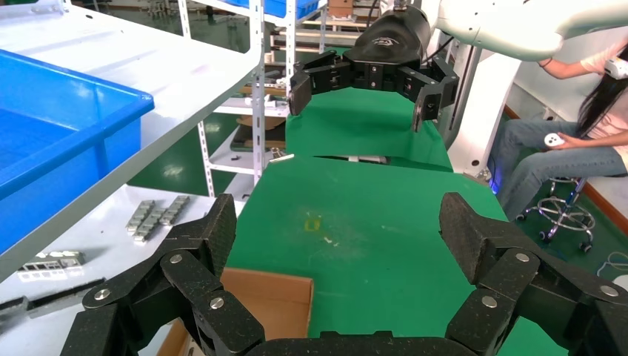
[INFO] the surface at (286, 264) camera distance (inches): 24.1
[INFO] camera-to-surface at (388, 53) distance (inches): 12.5
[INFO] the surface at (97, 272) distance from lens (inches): 27.8
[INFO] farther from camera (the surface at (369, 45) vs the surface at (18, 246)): surface at (369, 45)
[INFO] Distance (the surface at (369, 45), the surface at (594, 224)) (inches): 97.6
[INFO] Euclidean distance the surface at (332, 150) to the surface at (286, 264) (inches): 37.5
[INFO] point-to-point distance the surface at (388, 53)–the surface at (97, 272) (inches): 29.5
